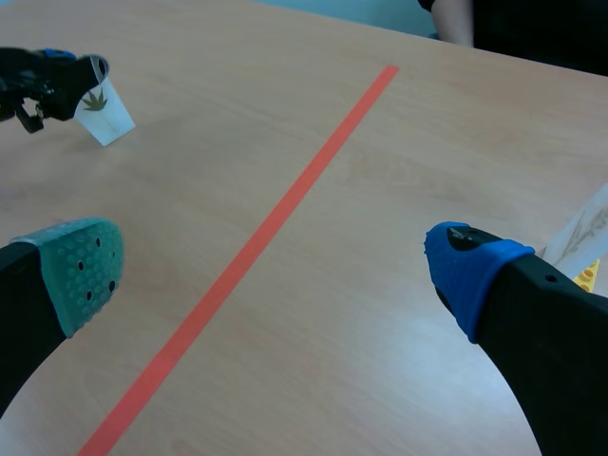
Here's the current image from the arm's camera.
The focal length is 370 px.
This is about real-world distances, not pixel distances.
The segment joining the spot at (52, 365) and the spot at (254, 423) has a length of 0.189 meters.
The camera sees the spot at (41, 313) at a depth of 0.083 meters.
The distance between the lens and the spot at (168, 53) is 0.595 meters.
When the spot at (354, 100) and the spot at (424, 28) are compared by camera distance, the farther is the spot at (424, 28).
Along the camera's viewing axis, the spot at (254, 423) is 0.289 meters out.
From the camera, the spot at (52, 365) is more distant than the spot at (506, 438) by 0.049 meters.
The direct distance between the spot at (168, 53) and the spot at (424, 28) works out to 0.703 meters.
